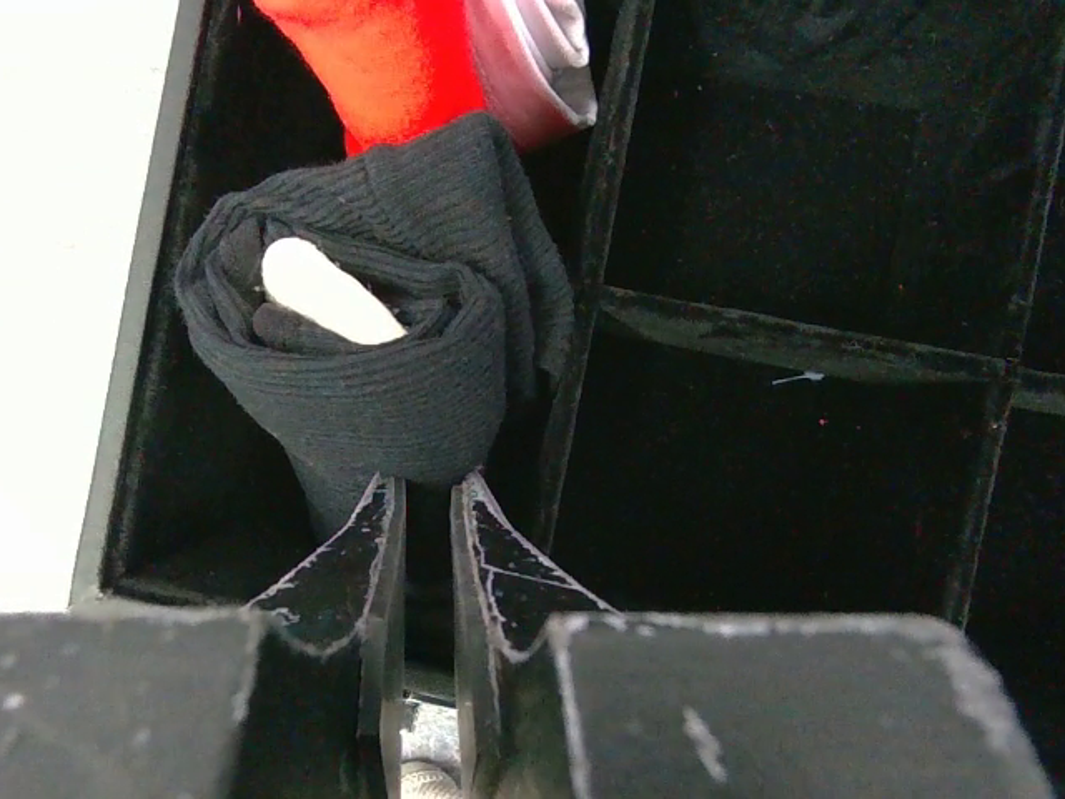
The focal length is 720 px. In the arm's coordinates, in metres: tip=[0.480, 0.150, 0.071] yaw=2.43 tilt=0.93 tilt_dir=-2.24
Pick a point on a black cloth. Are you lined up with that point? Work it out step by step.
Black cloth: at (415, 212)
Spot straight below the gripper: (431, 482)
Error right in the picture ≈ -0.002 m
Error up in the picture ≈ 0.050 m
Picture right, in the arm's axes = (cos(yaw), sin(yaw)) = (cos(2.43), sin(2.43)) = (-0.757, 0.653)
Picture up, in the arm's axes = (-sin(yaw), cos(yaw)) = (-0.653, -0.757)
Move = error right * picture right + error up * picture up = -0.002 * (-0.757, 0.653) + 0.050 * (-0.653, -0.757) = (-0.031, -0.039) m
New position = tip + move = (0.480, 0.150) + (-0.031, -0.039) = (0.449, 0.111) m
Length of the move = sqrt((-0.031)^2 + (-0.039)^2) = 0.050 m
Lined up (within 0.02 m)? 0.050 >= 0.02, so no
